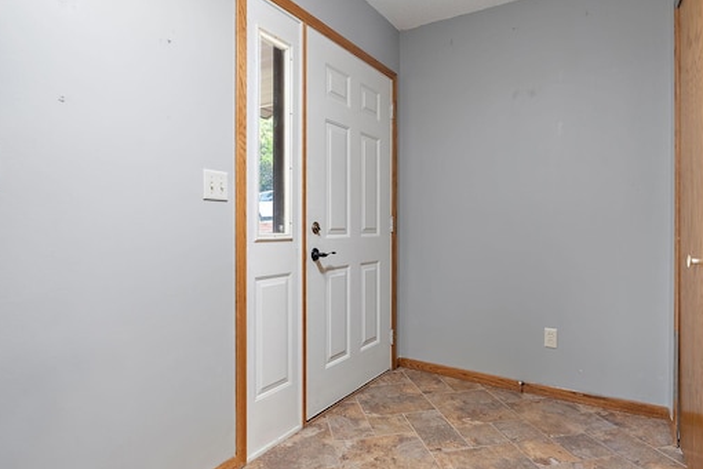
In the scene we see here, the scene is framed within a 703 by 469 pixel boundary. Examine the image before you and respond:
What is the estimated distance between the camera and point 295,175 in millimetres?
2138

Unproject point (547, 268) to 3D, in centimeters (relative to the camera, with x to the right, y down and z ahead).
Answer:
(119, 20, 254)

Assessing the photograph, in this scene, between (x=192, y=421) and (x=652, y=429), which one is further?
(x=652, y=429)

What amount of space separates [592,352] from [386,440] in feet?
4.30

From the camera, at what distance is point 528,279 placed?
2.60 m

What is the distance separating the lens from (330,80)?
235 cm

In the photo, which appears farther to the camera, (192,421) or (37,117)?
(192,421)

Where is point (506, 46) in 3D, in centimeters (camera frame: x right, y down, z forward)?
(98, -119, 263)

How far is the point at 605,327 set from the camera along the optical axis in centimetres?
239

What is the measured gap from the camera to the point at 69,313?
1.27 meters

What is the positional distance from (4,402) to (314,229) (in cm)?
142

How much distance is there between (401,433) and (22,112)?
1.97 metres

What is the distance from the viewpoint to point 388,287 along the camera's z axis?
2.97 m

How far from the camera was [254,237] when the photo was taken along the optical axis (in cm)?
190

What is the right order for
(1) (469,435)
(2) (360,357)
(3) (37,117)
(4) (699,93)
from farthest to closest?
1. (2) (360,357)
2. (1) (469,435)
3. (4) (699,93)
4. (3) (37,117)

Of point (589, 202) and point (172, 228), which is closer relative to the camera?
point (172, 228)

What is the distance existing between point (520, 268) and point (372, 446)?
4.52 feet

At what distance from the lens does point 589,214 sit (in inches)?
95.2

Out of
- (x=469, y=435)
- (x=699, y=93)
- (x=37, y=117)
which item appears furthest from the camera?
(x=469, y=435)

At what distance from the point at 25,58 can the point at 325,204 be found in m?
1.45

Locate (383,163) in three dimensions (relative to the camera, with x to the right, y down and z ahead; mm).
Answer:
(224, -487, 2888)

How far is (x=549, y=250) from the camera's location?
2.54m
